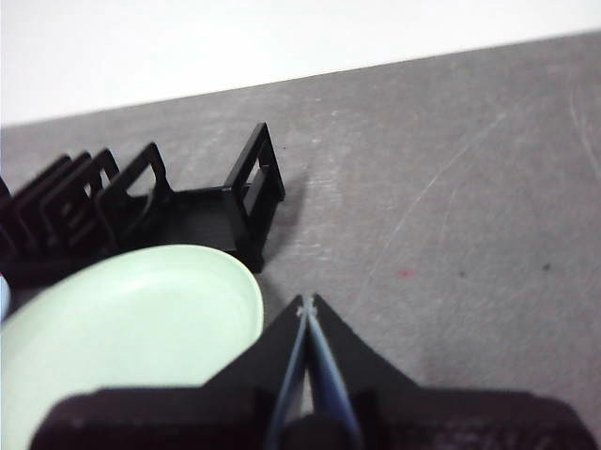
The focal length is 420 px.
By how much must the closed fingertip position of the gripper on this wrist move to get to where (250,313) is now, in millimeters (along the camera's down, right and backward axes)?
(33, -37, -141)

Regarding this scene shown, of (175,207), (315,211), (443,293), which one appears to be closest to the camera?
(443,293)

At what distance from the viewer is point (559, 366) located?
0.726 feet

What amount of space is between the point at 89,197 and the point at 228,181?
171mm

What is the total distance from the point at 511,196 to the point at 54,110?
85.5 centimetres

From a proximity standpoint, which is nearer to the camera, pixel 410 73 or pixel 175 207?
pixel 175 207

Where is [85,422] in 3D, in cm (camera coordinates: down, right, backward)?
(2.4, -2.7, -5.2)

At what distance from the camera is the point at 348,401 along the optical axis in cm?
7.3

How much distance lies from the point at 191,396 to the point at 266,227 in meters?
0.319

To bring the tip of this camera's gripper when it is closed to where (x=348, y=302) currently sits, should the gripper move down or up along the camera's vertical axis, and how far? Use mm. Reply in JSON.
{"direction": "down", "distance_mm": 28}

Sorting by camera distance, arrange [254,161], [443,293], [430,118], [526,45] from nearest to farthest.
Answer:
1. [443,293]
2. [254,161]
3. [430,118]
4. [526,45]

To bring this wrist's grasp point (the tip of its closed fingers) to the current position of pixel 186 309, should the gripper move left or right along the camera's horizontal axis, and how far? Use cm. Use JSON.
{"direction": "left", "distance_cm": 9.0}

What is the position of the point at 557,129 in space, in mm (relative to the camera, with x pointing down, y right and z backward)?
(-93, 245, -418)

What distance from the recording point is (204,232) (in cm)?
38.7

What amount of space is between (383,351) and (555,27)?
2.172ft

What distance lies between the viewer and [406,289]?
0.287 metres

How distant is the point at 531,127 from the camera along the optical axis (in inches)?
17.10

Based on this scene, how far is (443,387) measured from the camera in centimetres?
22.4

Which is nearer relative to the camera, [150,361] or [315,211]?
[150,361]

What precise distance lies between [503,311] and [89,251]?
320 mm

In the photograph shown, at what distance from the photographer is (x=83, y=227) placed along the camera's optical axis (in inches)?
14.72

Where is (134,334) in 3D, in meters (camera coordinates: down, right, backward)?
(0.079, -0.124, -0.305)

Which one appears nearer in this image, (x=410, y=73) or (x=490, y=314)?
(x=490, y=314)

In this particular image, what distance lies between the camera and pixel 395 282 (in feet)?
0.966

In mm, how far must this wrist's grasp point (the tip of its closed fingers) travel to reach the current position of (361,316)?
150

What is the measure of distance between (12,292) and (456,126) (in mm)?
470

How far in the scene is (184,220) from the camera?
0.411 meters
